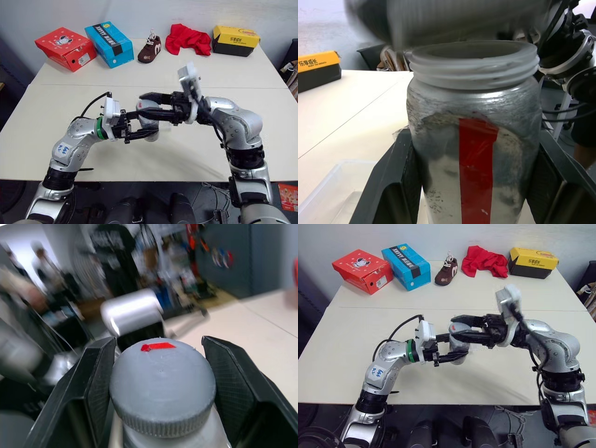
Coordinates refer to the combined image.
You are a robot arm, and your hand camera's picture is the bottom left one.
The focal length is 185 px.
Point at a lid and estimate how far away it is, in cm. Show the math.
Pixel: (163, 380)
Edge pixels: (111, 376), (213, 399)
Apparent size = sqrt((213 - 111)^2 + (399 - 376)^2) = 105 px
Physical size ≈ 4.3 cm
Distance = focal length * physical size / apparent size = 185 * 4.3 / 105 = 7.6 cm
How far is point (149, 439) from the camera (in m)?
0.072
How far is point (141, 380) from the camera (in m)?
0.076
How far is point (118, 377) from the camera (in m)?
0.080
